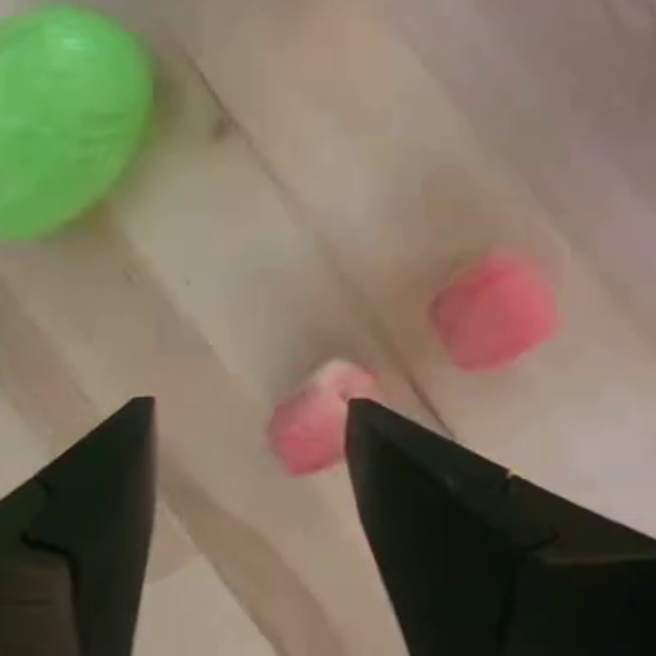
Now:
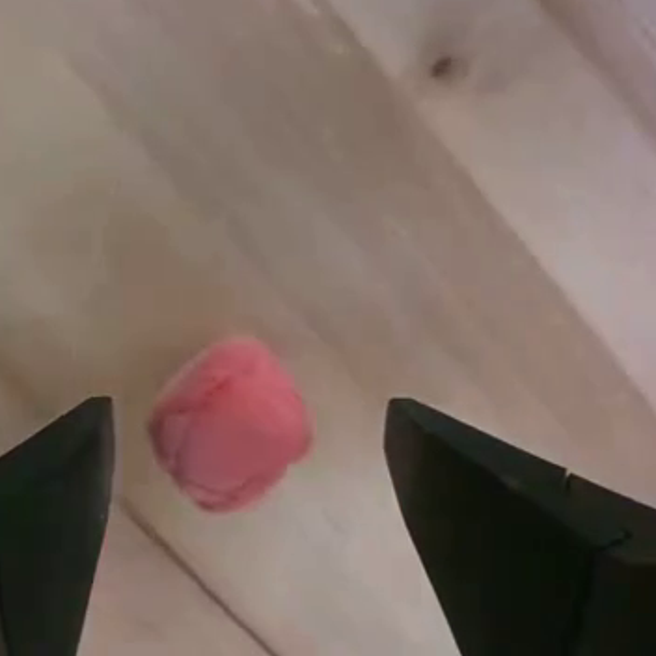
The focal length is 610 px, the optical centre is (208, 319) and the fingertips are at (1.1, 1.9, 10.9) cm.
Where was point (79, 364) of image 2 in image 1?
[389, 265]
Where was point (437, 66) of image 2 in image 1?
out of view
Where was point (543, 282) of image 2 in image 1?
out of view
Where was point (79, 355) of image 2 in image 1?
[390, 259]
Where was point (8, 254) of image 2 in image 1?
[351, 187]
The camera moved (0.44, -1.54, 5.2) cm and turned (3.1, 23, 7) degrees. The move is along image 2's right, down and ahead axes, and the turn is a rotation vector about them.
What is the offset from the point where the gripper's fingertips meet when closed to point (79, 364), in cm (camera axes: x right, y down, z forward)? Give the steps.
Match in image 1: (389, 265)
Lens distortion: small
Corrected for the turn = (389, 265) rotated by (-3.1, -23, -7) degrees = (134, 294)
Parallax in y = 294 - 364 = -70 px
Pixels from centre = 294 - 319 = -25 px
Depth = (focal length * move down - pixels from centre * move ahead) / parallax = (610 * (-1.54) - (-25) * 5.2) / (-70) = (-939.4 - (-130)) / (-70) = -809.4 / (-70) = 11.6 cm
Right of the camera = (x - centre x) * depth / focal length = (79 - 208) * 11.6 / 610 = -2.5 cm
Down from the camera = (y - centre y) * depth / focal length = (364 - 319) * 11.6 / 610 = 0.9 cm
From the fingertips = (right, down, depth) - fingertips = (-2.5, 0.9, 11.6) - (1.1, 1.9, 10.9) = (-3.6, -1.0, 0.7) cm
Is that point where the fingertips would close? maybe
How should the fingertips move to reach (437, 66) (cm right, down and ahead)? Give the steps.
Match in image 1: out of view, so can't triangulate
Depth ~ 12.0 cm
Right of the camera = (x - centre x) * depth / focal length = (437 - 208) * 12.0 / 610 = 4.5 cm
Down from the camera = (y - centre y) * depth / focal length = (66 - 319) * 12.0 / 610 = -5.0 cm
From the fingertips = (right, down, depth) - fingertips = (4.5, -5.0, 12.0) - (1.1, 1.9, 10.9) = (3.4, -6.9, 1.1) cm
Is that point where the fingertips would close? no
